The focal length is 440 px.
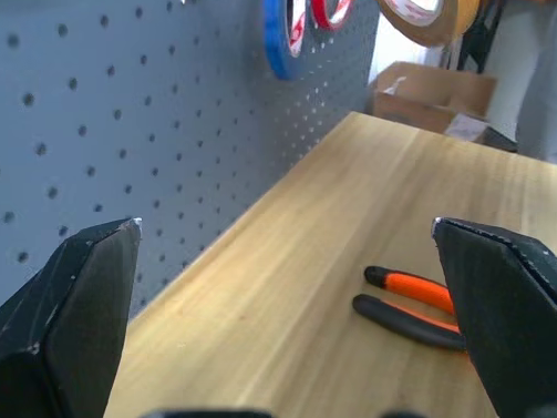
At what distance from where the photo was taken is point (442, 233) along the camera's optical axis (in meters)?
0.108

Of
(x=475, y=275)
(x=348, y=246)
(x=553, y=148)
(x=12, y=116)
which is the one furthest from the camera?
(x=553, y=148)

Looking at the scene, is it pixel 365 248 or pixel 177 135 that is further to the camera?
pixel 365 248

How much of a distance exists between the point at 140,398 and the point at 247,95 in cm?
22.9

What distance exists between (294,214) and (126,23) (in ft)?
0.768

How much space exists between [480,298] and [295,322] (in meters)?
0.228

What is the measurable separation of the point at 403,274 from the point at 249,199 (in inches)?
5.98

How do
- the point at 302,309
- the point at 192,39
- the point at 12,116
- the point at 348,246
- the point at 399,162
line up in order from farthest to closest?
the point at 399,162 > the point at 348,246 > the point at 302,309 > the point at 192,39 > the point at 12,116

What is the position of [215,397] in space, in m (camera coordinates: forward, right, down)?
(0.257, -0.037, 0.111)

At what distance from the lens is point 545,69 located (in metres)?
0.858

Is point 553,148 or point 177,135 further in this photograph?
point 553,148

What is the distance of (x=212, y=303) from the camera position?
315 mm

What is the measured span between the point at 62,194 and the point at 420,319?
242 mm

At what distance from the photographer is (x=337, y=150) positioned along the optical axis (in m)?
0.517

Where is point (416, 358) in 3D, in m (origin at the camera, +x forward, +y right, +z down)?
(0.293, 0.090, 0.098)

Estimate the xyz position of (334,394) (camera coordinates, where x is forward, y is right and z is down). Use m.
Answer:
(0.266, 0.033, 0.111)

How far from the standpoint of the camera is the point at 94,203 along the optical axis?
23.7cm

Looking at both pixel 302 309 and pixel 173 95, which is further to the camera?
pixel 302 309

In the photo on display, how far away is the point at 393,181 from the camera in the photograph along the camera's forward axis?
0.470m

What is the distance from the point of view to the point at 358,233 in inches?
15.52

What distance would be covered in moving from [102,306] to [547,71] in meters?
0.992

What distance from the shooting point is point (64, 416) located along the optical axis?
0.065 m

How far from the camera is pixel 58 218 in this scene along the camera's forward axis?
21.9 centimetres
